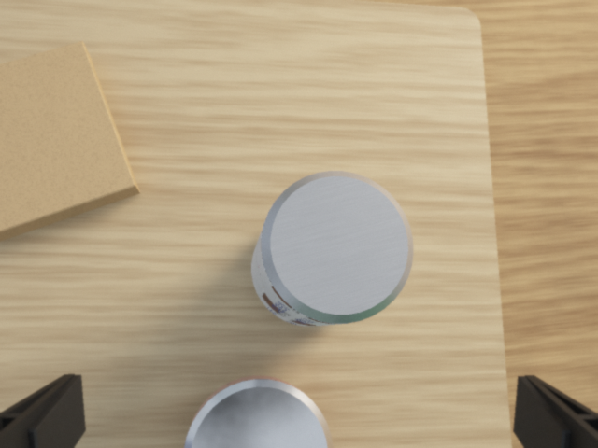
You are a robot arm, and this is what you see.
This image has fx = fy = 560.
(1) checking depth order, the can at column 332, row 250 or the box at column 57, row 142 nearer the camera? Use a full sentence.
Solution: Of the can at column 332, row 250 and the box at column 57, row 142, the shallower in depth is the can.
(2) Estimate the distance that separates pixel column 47, row 293 and the can at column 332, row 250. Use a full sentence.
Solution: The straight-line distance between pixel column 47, row 293 and the can at column 332, row 250 is 19.4 cm.
(3) I need to know which is nearer the camera, pixel column 309, row 189 or pixel column 47, row 293. Use a full sentence.
Solution: Between pixel column 47, row 293 and pixel column 309, row 189, the nearer to the camera turns out to be pixel column 309, row 189.
(4) How distant is pixel column 490, row 119 from the box at column 57, row 142? Use a full sentence.
Solution: The actual distance between the box at column 57, row 142 and pixel column 490, row 119 is close to 29.7 cm.
(5) What's the distance to pixel column 338, row 228 from the camera position? Use a full sentence.
Solution: In this image, the depth of pixel column 338, row 228 is roughly 26.6 cm.
(6) How far does pixel column 309, row 189 sit from pixel column 155, row 10? Use a full sentence.
Solution: Pixel column 155, row 10 and pixel column 309, row 189 are 21.0 cm apart.
(7) depth of pixel column 155, row 10
Use a full sentence.
Solution: Seen from the camera, pixel column 155, row 10 lies at a depth of 39.2 cm.
(8) Q: distance between pixel column 338, row 228 and pixel column 360, row 442? Use a full sentence.
Solution: Pixel column 338, row 228 and pixel column 360, row 442 are 16.4 cm apart.
